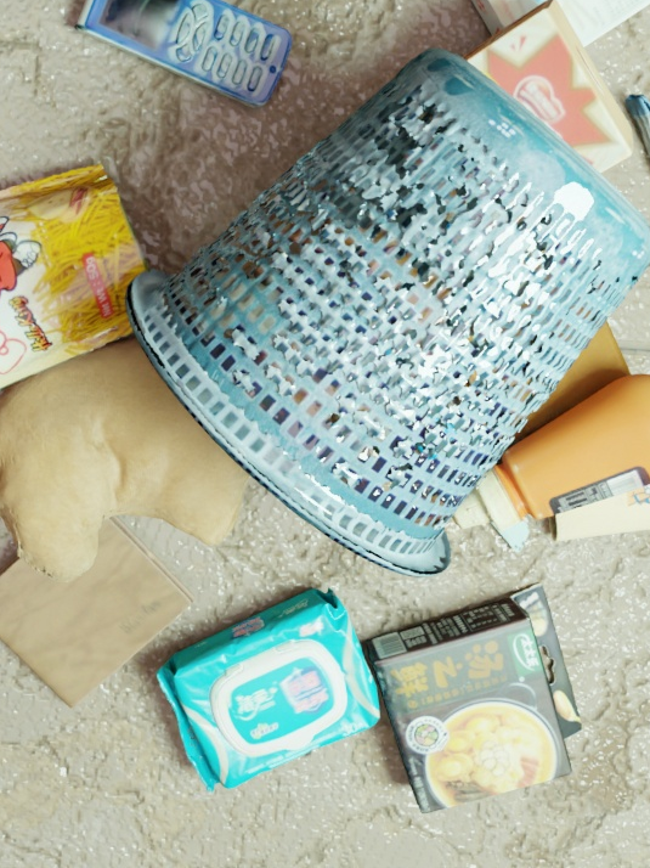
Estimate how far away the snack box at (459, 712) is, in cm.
73.6
